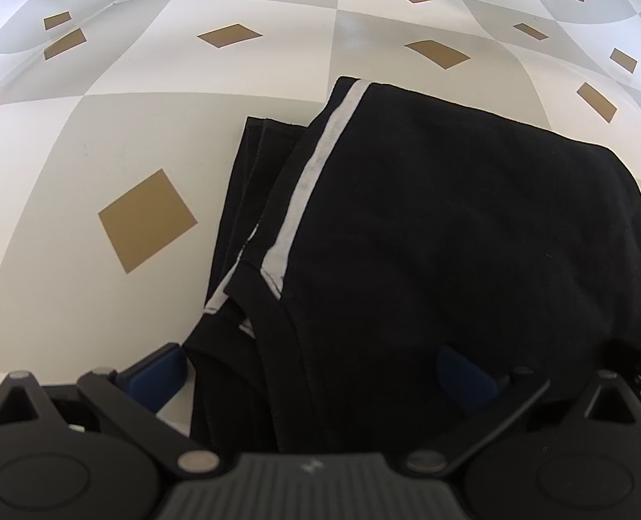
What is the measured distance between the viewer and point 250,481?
5.5 cm

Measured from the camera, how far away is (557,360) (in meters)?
0.141

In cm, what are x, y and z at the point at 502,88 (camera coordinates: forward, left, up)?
(25.9, -14.5, 13.6)

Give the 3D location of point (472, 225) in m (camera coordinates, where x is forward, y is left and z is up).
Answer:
(0.160, -0.067, 0.015)

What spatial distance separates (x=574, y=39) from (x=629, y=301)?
0.477 meters

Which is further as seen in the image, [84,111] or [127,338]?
[84,111]

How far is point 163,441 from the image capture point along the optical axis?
0.065 m

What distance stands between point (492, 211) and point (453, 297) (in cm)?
4.7

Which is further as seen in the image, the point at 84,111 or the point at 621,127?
the point at 621,127

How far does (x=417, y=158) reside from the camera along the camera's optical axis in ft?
0.544

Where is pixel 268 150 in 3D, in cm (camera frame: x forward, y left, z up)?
(18.8, 2.6, 5.5)

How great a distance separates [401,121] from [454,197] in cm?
4.3

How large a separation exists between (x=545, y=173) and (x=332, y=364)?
0.142 meters

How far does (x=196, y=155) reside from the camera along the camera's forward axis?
201 millimetres

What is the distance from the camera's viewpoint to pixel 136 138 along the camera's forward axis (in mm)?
203

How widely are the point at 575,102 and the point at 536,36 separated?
0.198 m

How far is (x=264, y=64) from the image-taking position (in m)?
0.245

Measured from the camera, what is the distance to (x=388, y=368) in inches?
5.37

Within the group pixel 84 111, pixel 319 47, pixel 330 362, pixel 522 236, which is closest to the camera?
pixel 330 362

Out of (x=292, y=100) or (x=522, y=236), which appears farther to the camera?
(x=292, y=100)

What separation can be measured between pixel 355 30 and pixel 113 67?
0.205 meters

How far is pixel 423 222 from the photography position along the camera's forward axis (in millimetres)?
158

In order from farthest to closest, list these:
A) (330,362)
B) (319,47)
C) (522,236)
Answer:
(319,47) > (522,236) > (330,362)
